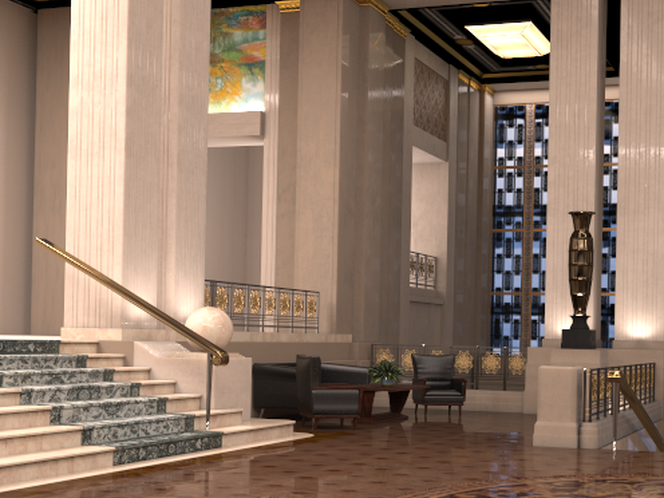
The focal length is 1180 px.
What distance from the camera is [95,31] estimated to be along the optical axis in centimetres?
1268

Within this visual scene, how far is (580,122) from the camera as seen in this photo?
1709cm

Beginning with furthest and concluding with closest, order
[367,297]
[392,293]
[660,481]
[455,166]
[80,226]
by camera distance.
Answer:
[455,166] > [392,293] > [367,297] > [80,226] > [660,481]

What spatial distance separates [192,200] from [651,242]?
677cm

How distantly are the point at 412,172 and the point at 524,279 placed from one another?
11.9ft

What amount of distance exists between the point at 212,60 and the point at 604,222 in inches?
361

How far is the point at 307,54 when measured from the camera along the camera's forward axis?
1809cm

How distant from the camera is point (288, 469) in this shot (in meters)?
9.30

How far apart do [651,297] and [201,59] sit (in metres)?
7.14

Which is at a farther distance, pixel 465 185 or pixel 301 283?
pixel 465 185

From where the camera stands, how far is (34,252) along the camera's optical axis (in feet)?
64.8

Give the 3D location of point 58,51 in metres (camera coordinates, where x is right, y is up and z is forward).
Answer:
(-4.47, 3.21, 19.85)

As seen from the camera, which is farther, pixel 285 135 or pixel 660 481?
pixel 285 135

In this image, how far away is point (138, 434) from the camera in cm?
1022

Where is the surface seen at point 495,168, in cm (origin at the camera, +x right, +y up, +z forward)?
(350, 172, 2512)

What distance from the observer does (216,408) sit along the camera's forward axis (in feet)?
38.8

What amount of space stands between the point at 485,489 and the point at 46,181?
13150 millimetres

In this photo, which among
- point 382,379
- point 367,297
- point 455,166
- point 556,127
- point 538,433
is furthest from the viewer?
point 455,166

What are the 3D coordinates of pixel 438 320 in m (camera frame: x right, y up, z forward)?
(2.04, -1.38, 22.49)

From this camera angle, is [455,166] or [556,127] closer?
[556,127]

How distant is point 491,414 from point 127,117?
699cm

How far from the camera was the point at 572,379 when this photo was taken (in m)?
11.6

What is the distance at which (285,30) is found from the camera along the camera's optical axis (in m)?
19.1
